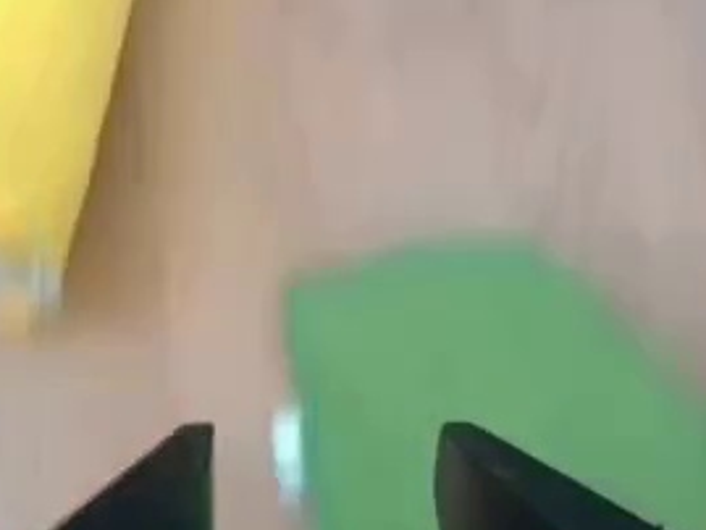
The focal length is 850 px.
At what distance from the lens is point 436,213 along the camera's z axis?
8.58 inches

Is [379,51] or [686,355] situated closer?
[686,355]

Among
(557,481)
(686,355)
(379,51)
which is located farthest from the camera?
(379,51)

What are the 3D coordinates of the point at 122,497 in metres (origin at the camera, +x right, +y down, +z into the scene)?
(-0.023, 0.023, 0.079)

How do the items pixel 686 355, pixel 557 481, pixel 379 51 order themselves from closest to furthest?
pixel 557 481, pixel 686 355, pixel 379 51

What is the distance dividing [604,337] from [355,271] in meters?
0.061

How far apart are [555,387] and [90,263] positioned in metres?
0.131

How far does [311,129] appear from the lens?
23.1cm

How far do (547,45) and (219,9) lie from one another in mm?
91

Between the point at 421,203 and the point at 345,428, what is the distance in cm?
6.0

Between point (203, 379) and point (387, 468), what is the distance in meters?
0.055

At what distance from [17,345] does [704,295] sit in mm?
183

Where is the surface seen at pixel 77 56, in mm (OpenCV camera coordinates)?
(-73, -55, 220)

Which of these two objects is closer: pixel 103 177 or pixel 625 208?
pixel 625 208

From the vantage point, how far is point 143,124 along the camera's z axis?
245 millimetres

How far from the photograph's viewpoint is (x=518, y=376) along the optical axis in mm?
203

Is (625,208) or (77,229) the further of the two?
(77,229)

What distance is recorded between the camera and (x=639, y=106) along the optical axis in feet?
0.693

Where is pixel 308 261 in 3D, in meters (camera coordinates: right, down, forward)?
(-0.012, -0.001, 0.224)

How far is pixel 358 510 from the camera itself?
0.205 metres

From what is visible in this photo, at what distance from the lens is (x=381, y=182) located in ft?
0.732

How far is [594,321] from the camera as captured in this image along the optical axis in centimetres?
20.3

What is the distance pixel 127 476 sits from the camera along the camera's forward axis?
8.5cm
